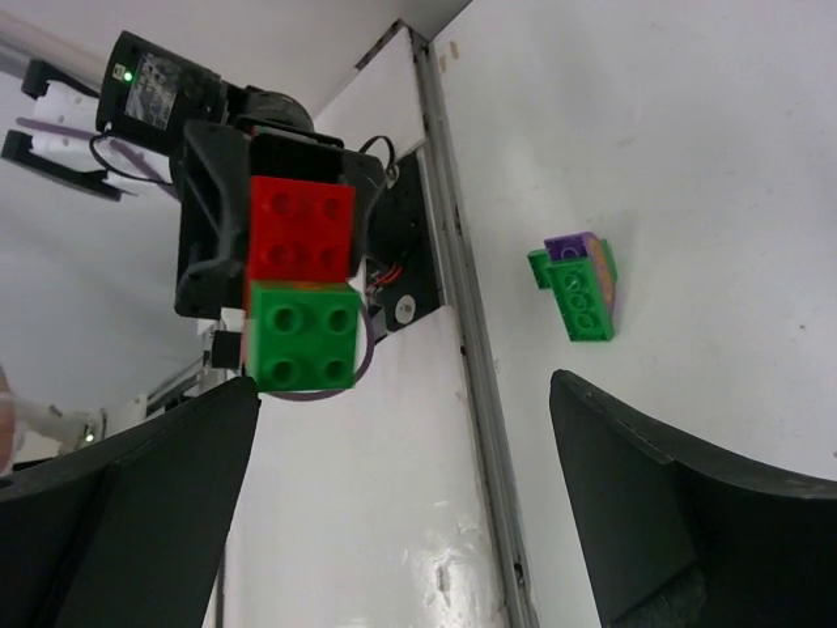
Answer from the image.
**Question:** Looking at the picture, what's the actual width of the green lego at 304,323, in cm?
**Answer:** 3.2 centimeters

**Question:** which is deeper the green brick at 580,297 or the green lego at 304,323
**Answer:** the green brick

